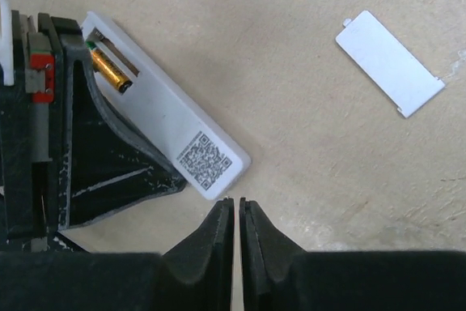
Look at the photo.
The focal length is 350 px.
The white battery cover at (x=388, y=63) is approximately 2.4 cm in width.
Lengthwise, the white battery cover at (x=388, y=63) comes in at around 6.4 cm.
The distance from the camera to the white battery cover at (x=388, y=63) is 19.8 cm.
